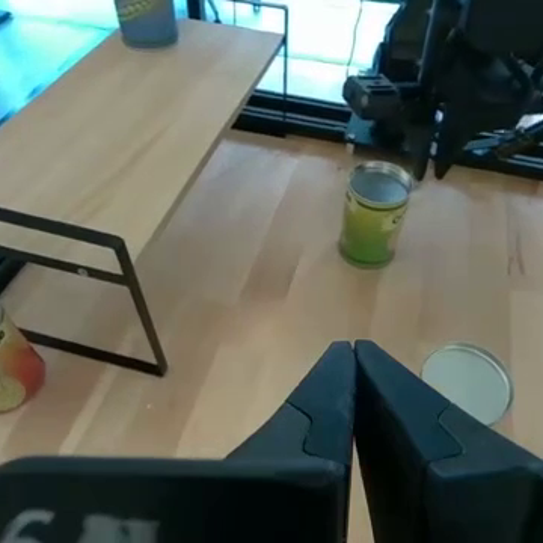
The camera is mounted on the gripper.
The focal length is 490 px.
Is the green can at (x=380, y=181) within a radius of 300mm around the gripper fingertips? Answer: No
